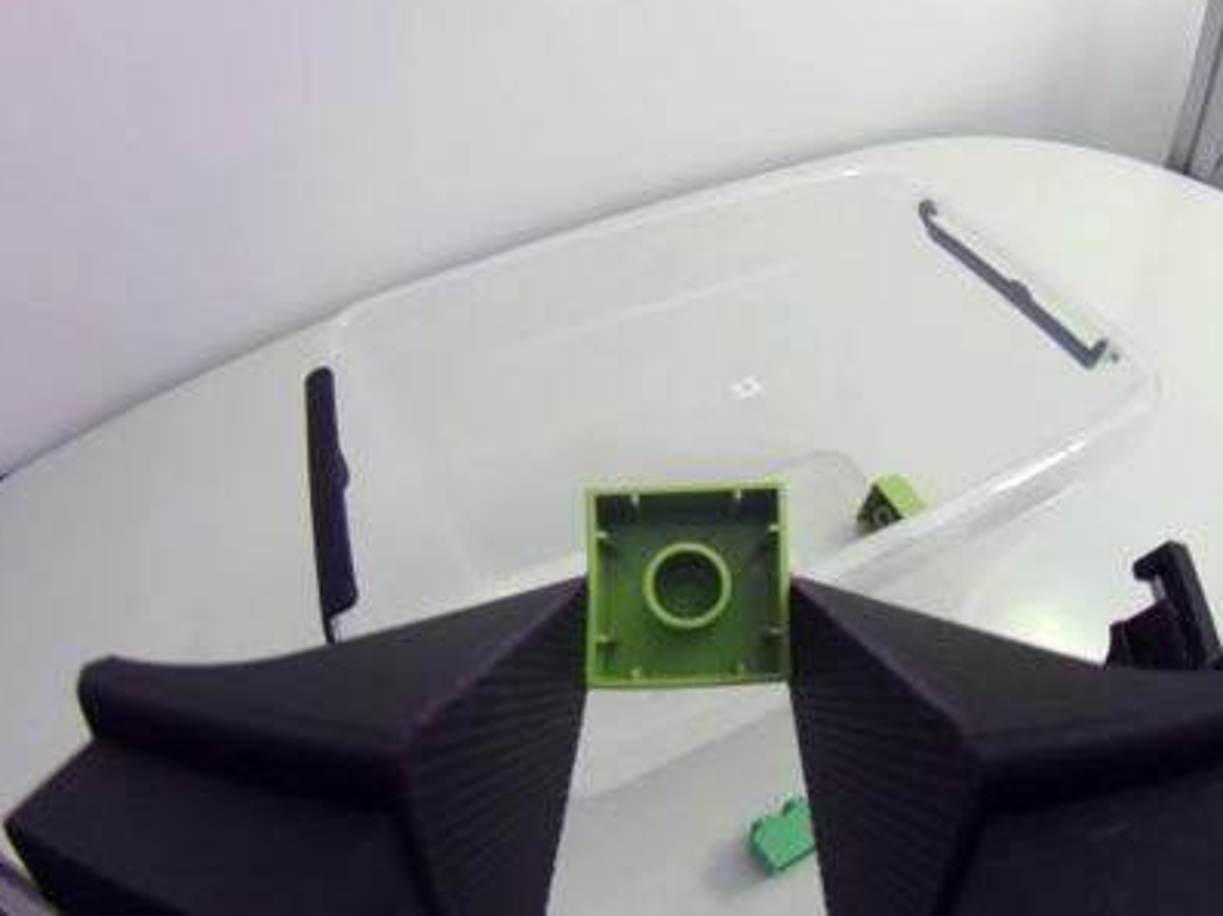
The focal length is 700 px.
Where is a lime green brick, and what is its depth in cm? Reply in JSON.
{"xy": [686, 585], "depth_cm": 10.8}
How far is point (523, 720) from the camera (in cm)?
6.8
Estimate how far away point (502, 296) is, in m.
0.279
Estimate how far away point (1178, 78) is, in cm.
98.7
